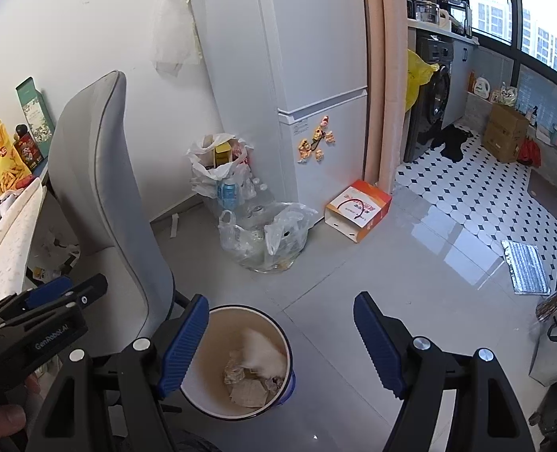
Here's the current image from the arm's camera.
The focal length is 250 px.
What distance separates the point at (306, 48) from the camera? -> ~0.600 meters
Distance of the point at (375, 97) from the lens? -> ~0.869 meters
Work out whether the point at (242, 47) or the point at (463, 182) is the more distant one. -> The point at (463, 182)
